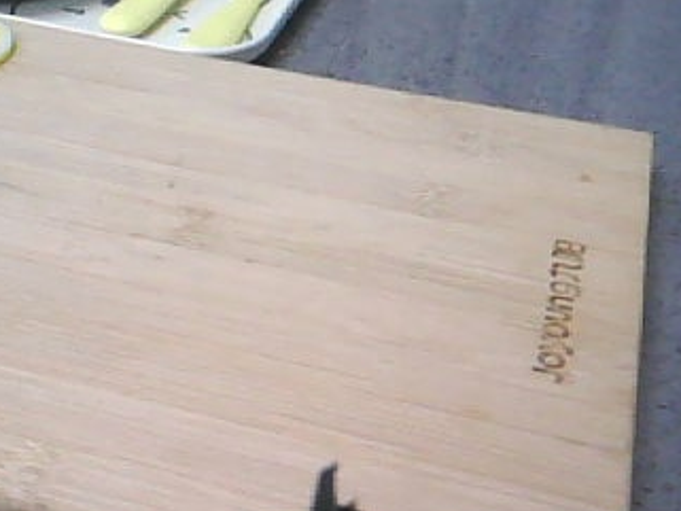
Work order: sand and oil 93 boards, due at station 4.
Compared with the wooden cutting board near (x=253, y=295), is the spot at pixel (x=73, y=132) farther from the camera? -> Yes.
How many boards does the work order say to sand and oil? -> The work order says to sand and oil 93 boards.
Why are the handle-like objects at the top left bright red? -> They are not red; they are pale yellow-green.
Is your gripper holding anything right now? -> No, nothing can be seen held in the gripper.
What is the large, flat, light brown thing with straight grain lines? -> It is a wooden cutting board.
